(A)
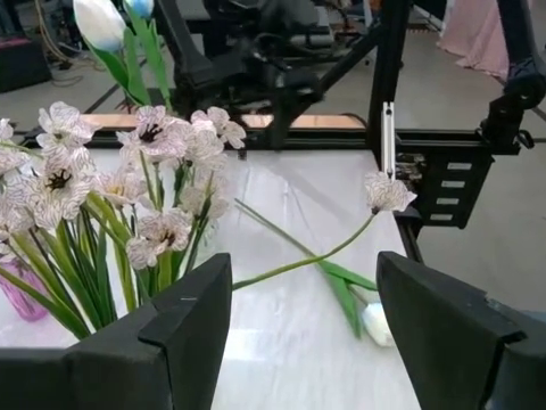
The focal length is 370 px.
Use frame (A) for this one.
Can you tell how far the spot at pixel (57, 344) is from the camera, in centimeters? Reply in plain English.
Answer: It's roughly 40.8 cm from the lens.
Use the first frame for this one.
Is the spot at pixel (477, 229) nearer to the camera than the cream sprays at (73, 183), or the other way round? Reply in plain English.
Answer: Pretty sure it's the cream sprays at (73, 183).
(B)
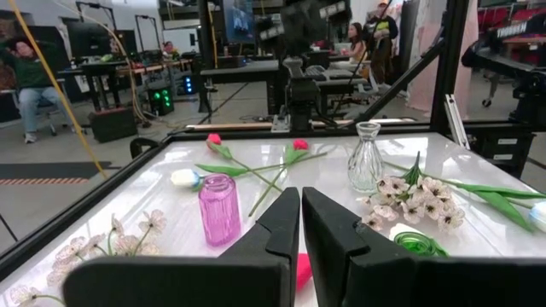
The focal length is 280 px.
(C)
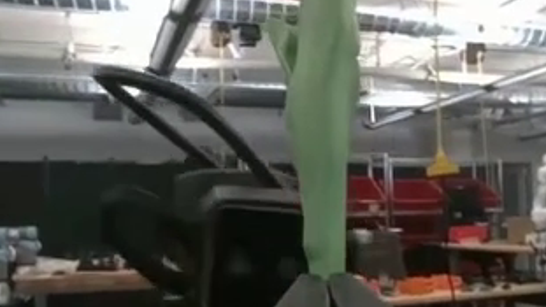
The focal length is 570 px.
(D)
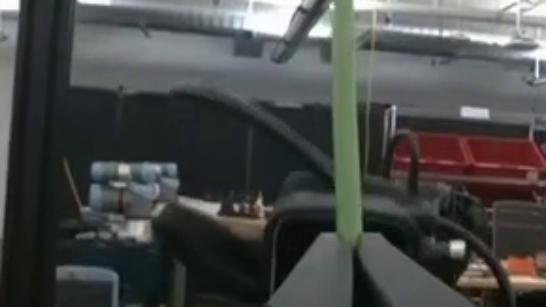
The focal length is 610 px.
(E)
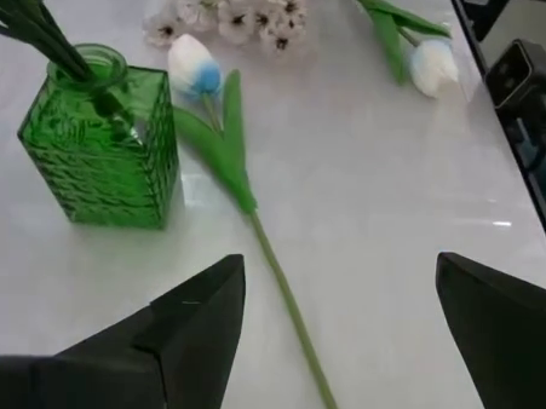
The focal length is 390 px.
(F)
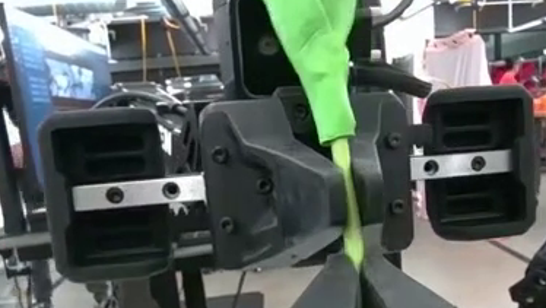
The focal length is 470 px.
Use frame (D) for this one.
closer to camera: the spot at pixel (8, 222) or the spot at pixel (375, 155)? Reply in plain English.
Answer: That's the spot at pixel (8, 222).
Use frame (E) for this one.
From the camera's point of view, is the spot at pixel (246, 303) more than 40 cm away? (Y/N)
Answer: N
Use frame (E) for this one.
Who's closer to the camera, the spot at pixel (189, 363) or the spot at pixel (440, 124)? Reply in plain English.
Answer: Looks like the spot at pixel (189, 363).
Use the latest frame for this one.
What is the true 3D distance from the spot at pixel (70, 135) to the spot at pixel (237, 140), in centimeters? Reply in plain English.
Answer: 6.0 cm
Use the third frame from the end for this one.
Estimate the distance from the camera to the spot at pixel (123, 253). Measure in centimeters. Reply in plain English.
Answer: It's about 247.5 cm away.
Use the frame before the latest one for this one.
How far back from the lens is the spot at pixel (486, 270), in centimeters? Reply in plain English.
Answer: I'd estimate 8.6 cm.
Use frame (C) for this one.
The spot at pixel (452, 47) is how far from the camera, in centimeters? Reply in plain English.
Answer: It's about 503.9 cm away.
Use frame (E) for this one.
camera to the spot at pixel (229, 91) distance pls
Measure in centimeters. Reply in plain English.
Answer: Somewhere near 28.2 cm.
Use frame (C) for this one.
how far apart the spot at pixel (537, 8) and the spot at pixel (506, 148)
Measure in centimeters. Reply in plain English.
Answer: Straight line: 125.1 cm.
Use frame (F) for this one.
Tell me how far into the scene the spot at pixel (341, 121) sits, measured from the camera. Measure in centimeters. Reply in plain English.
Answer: 11.9 cm.
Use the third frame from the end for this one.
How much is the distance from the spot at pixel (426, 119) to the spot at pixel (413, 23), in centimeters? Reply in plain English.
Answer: The distance is about 82.8 cm.
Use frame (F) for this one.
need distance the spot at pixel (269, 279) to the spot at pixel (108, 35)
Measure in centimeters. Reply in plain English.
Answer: About 328.6 cm apart.
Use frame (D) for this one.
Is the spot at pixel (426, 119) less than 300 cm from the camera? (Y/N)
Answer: N
